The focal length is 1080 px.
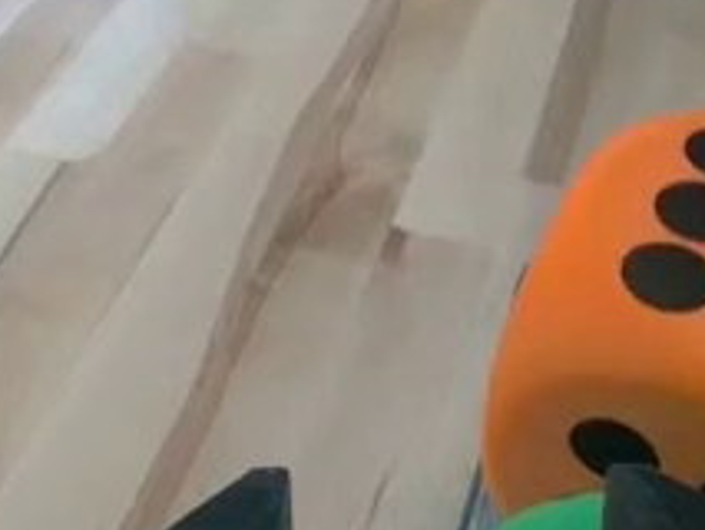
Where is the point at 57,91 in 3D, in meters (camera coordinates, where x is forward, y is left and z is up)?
(0.497, 0.136, 0.079)

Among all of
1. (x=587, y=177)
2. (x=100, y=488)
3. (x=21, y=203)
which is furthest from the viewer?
(x=21, y=203)

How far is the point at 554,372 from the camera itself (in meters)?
0.188

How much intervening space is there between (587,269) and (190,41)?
372 millimetres

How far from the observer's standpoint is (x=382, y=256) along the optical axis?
1.387 ft

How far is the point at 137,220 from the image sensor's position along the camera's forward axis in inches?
17.24

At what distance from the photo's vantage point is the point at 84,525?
1.112 feet

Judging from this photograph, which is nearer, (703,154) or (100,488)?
(703,154)

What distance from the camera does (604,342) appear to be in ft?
0.599

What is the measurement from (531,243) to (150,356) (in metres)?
0.156

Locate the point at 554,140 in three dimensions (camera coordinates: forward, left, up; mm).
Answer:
(473, -88, 54)

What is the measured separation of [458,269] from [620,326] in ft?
0.775

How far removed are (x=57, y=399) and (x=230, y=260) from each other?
0.088 meters

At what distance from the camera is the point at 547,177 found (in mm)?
456

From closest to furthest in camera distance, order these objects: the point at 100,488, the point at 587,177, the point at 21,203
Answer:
the point at 587,177 < the point at 100,488 < the point at 21,203

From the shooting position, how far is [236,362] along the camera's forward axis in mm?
386

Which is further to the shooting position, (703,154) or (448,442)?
(448,442)

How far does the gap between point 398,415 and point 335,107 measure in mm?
174

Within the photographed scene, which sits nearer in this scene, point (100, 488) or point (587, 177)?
point (587, 177)

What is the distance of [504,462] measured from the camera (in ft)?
0.665

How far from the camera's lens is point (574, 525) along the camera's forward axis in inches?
6.16

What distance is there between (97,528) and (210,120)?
0.684 feet

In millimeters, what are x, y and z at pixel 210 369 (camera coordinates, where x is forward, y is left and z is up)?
(383, 51, -38)
